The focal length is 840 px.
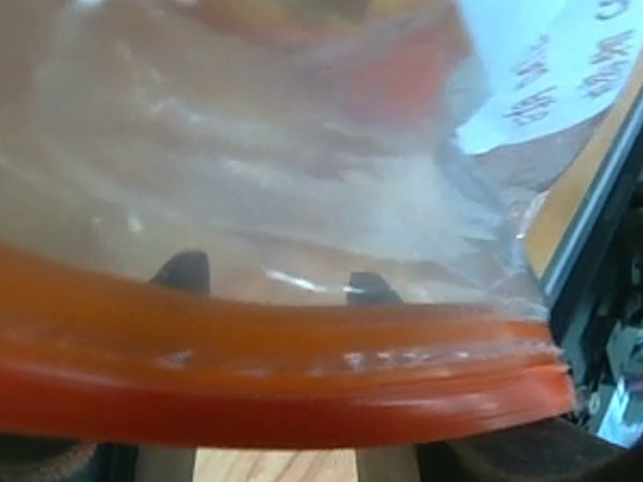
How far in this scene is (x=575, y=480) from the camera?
0.044m

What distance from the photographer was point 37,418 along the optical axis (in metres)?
0.075

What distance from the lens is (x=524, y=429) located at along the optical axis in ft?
0.268

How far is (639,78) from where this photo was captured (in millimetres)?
414

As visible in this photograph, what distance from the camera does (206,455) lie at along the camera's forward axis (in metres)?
0.197

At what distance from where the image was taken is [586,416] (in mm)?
382

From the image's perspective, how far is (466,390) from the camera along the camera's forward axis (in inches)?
3.47

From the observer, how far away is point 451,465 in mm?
69
